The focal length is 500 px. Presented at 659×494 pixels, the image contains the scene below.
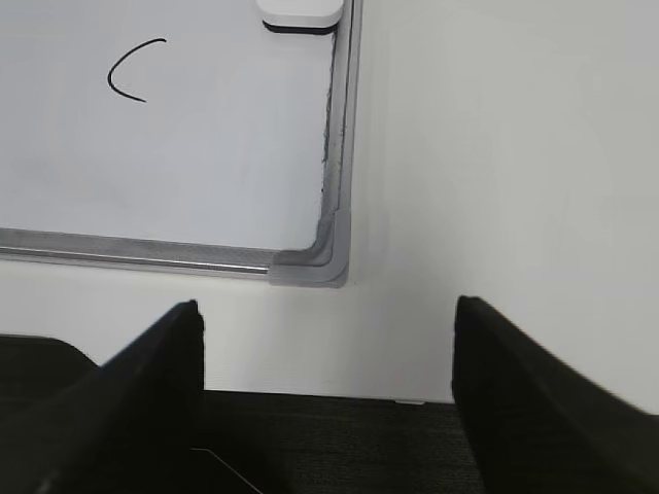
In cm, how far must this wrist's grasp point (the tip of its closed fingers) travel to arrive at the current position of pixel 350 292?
18.9

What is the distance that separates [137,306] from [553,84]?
31.5cm

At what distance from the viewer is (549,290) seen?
31.0cm

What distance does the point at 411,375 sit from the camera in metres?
0.294

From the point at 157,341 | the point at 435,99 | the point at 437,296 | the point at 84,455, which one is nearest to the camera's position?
the point at 84,455

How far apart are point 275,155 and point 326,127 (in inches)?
1.56

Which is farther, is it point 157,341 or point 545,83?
point 545,83

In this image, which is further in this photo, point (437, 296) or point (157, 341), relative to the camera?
point (437, 296)

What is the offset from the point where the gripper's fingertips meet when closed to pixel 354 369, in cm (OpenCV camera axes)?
(1.4, 5.7, 17.4)

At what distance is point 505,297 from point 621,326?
0.226 feet

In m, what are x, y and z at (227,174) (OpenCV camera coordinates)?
(-0.068, -0.035, 0.326)

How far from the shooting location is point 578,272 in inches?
12.36

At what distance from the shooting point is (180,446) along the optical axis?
104 mm

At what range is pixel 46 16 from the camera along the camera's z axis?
14.36 inches

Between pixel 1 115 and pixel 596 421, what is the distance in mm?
384

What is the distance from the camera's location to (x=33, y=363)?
0.966ft

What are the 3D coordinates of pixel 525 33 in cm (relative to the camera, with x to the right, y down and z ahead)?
(14.2, -14.3, 37.2)

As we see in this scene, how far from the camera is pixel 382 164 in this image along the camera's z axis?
33.8 cm

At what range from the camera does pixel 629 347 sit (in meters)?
0.299

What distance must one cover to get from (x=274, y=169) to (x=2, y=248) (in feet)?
0.555

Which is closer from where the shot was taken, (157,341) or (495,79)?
(157,341)

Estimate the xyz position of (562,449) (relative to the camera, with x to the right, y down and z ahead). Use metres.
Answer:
(0.031, 0.030, 0.068)

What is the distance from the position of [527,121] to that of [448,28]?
0.092 m

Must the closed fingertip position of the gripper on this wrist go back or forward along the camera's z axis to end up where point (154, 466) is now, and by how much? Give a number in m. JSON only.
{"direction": "back", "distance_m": 0.030}

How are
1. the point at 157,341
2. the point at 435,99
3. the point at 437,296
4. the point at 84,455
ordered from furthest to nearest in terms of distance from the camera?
1. the point at 435,99
2. the point at 437,296
3. the point at 157,341
4. the point at 84,455

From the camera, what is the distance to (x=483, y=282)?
12.27 inches

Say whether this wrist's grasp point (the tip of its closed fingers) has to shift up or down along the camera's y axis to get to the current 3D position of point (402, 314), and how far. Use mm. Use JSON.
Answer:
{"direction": "down", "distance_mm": 27}
